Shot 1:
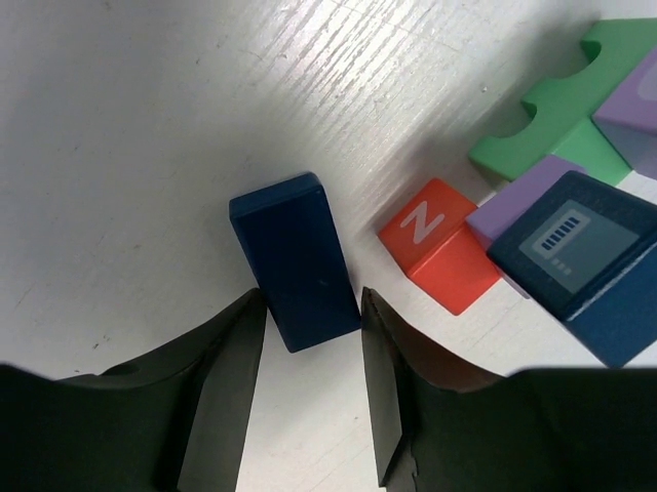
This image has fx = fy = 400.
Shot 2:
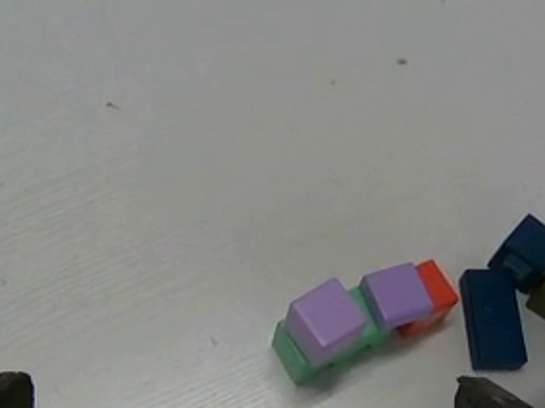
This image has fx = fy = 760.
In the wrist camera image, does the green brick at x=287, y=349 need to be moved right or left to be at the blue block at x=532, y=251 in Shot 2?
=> right
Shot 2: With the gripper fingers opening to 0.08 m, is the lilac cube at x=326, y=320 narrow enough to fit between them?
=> yes
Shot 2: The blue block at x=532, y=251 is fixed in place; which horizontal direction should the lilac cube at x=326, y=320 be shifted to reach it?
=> right
